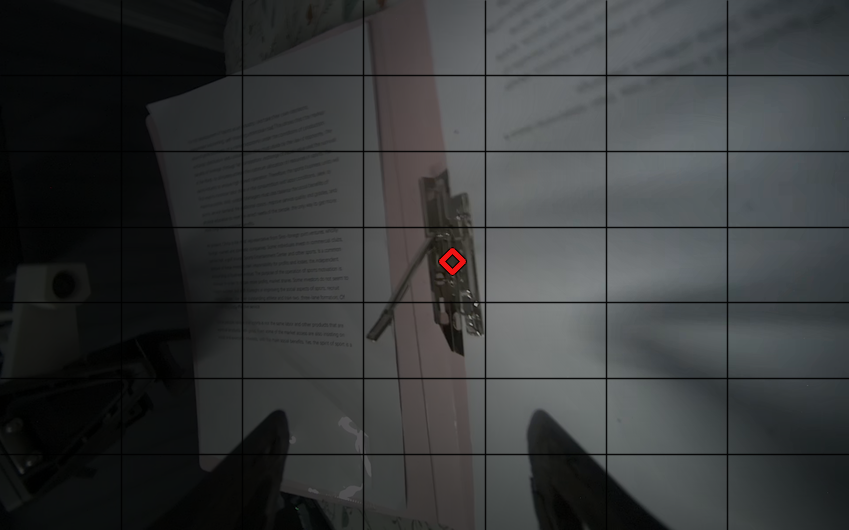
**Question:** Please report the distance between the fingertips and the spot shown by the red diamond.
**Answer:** The Euclidean distance from the gripper fingertips to the spot shown by the red diamond is 3.5in.

